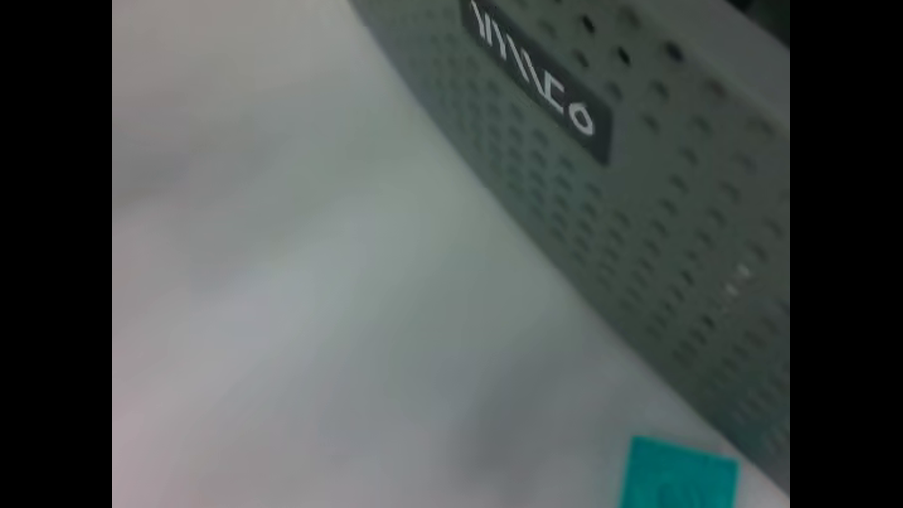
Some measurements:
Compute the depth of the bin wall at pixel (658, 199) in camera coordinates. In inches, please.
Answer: 6.5 inches
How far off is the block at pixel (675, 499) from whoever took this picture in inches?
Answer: 8.9 inches
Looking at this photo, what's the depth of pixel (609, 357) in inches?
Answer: 10.0 inches
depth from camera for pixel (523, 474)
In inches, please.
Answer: 9.5 inches
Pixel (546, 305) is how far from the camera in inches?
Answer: 10.4 inches
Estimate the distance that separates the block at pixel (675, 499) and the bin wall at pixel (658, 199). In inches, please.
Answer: 4.1 inches
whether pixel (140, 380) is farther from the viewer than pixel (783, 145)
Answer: Yep
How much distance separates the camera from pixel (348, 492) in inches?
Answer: 9.6 inches
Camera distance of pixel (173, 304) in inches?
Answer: 10.9 inches
